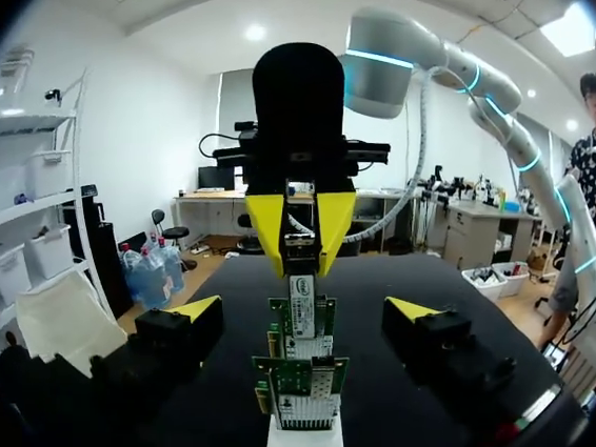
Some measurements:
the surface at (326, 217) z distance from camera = 0.14m
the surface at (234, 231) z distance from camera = 3.27m
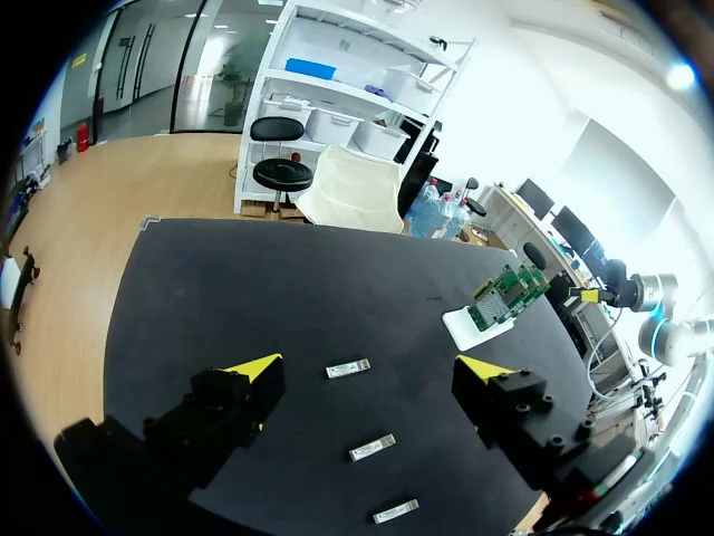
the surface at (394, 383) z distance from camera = 0.29m
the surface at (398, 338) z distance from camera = 0.35m
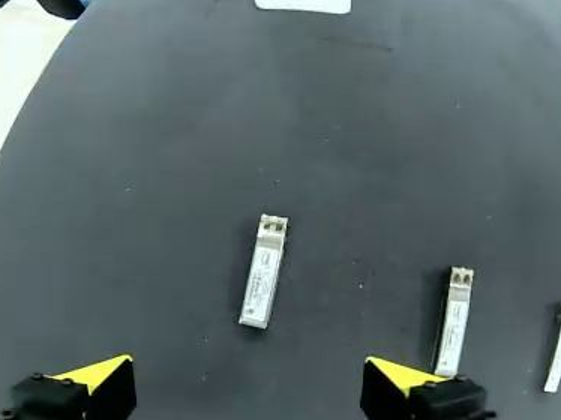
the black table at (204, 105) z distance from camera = 0.20m
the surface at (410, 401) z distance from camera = 0.06m
